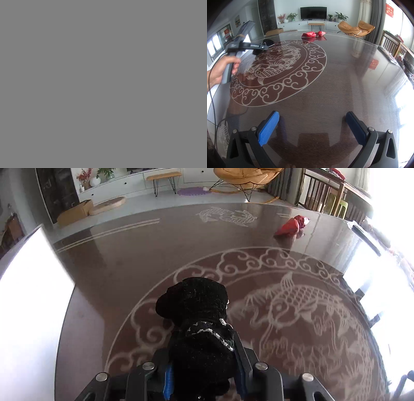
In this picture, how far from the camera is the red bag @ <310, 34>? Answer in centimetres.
About 30 centimetres
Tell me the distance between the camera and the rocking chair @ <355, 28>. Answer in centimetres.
About 108 centimetres
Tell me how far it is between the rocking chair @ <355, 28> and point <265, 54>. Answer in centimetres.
About 175 centimetres
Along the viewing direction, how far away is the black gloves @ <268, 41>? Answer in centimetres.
About 25 centimetres
